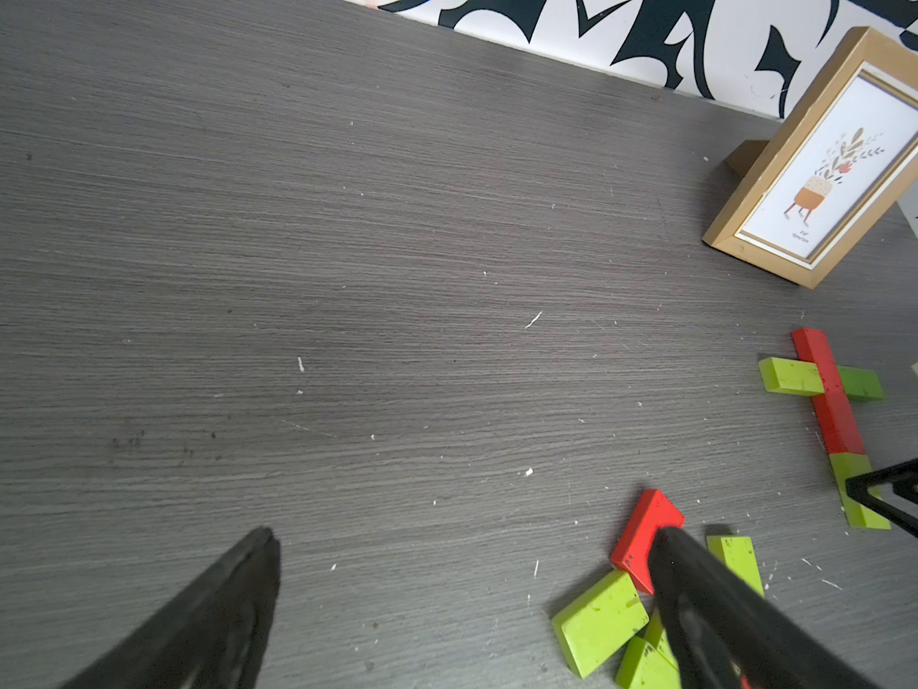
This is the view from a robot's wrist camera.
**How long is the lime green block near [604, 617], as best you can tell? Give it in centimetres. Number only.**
6.2

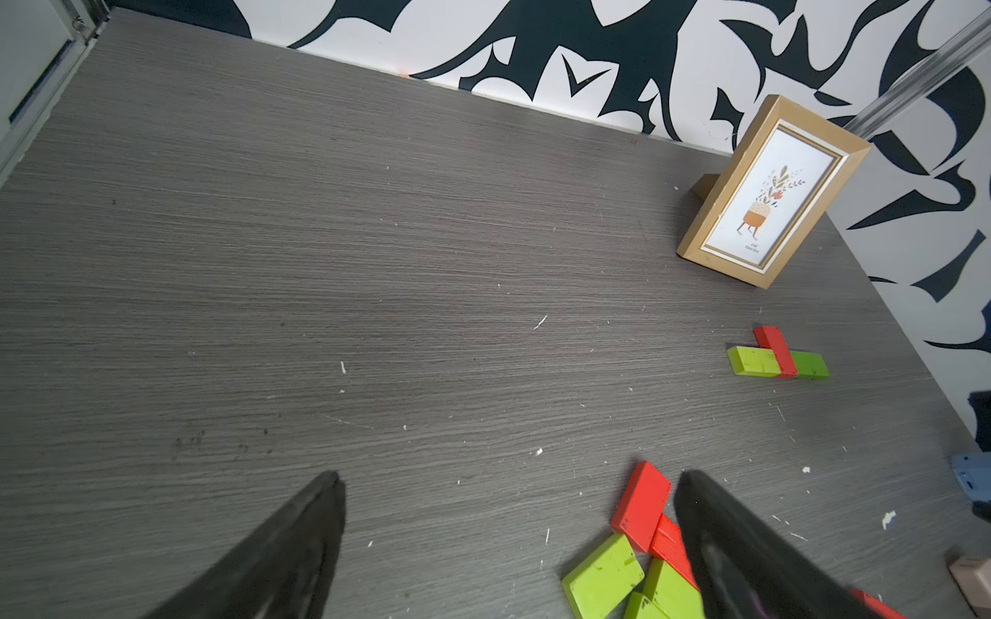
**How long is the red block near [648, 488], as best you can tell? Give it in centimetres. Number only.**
5.9

